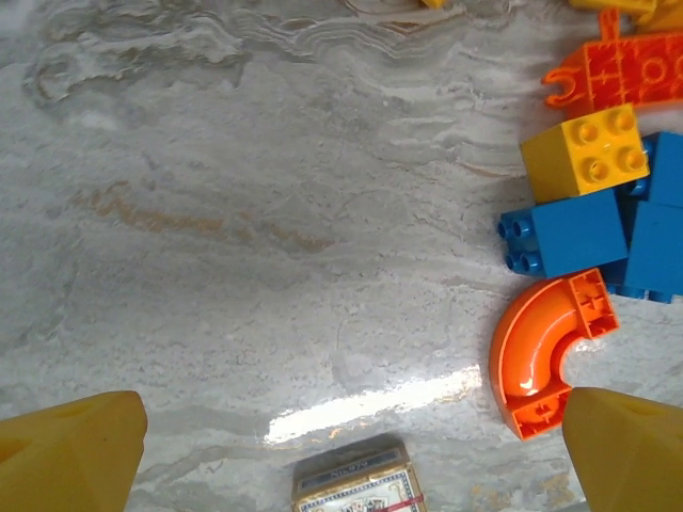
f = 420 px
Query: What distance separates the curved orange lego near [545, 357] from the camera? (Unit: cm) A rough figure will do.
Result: 20 cm.
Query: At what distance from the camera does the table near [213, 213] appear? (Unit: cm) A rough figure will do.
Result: 20 cm.
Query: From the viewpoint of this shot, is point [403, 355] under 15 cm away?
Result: No.
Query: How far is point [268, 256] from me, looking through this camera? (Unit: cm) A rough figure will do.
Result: 20 cm.
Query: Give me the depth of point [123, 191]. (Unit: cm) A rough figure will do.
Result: 20 cm.
